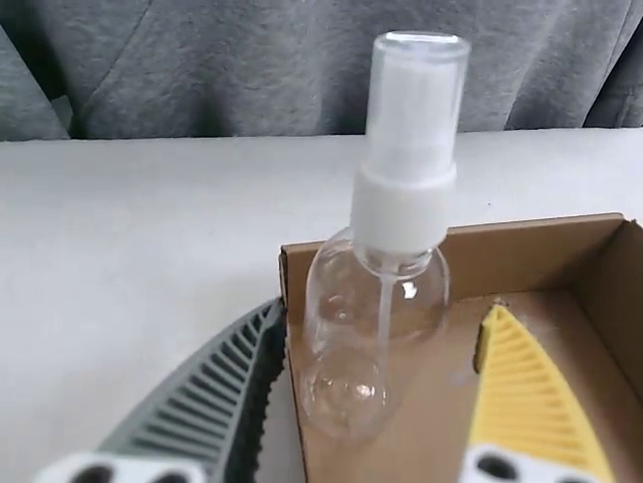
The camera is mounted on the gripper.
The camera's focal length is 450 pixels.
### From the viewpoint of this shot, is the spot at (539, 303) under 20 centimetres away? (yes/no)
no

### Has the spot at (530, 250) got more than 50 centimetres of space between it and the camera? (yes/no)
no

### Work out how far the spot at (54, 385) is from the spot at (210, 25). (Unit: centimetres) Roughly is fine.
24 centimetres

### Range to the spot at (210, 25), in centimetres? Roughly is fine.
31 centimetres

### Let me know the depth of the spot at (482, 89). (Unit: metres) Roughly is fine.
0.36 metres

